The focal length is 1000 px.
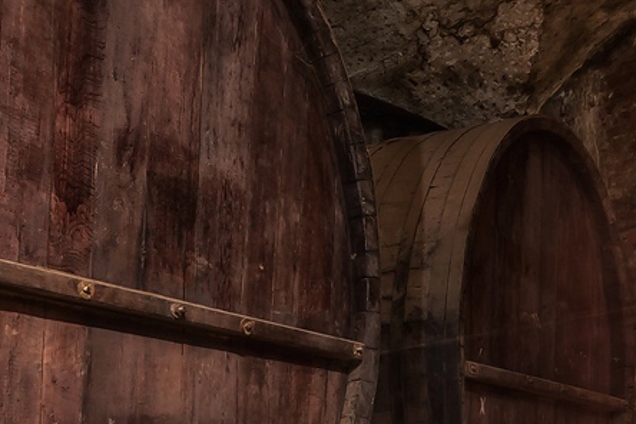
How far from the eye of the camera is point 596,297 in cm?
424

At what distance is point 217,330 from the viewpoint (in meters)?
2.49

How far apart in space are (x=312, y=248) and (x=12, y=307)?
101 cm

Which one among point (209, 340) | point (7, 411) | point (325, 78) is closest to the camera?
point (7, 411)

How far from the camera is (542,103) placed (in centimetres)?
556

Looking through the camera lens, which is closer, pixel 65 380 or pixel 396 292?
pixel 65 380

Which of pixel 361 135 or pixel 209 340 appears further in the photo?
pixel 361 135

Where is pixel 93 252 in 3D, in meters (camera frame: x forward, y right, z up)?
(2.28, -0.50, -0.09)

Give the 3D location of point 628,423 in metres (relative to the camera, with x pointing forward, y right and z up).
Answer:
(4.26, 1.37, -0.93)

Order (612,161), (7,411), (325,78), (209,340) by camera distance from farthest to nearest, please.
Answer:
1. (612,161)
2. (325,78)
3. (209,340)
4. (7,411)

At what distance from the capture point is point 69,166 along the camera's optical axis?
2.26 metres

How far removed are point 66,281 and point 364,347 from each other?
1.05m

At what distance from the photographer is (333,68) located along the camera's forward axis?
2.97 m

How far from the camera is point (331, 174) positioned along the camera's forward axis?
2993mm

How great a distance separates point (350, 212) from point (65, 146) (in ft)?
3.26

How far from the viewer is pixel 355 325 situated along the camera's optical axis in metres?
2.95

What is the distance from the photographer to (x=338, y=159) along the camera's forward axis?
3.02m

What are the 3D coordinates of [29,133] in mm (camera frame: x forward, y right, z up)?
(2196, -608, 162)

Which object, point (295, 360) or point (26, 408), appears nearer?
point (26, 408)

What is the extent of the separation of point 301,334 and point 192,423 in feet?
1.41

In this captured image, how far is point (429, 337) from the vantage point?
3.13 metres

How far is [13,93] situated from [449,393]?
5.24 ft

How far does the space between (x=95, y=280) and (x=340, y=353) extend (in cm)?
85
